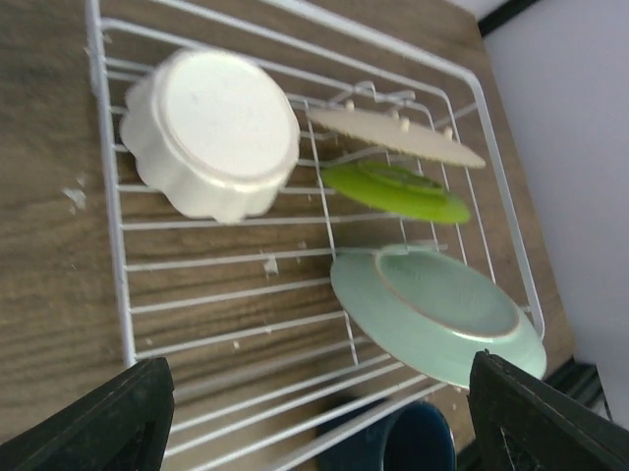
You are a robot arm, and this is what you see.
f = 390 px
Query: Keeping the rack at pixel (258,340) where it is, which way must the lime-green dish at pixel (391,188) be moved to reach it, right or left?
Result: left
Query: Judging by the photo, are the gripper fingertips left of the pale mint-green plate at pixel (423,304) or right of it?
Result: left
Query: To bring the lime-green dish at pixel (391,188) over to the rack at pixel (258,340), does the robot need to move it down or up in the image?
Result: down
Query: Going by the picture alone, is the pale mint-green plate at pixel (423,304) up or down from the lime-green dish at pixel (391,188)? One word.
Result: down
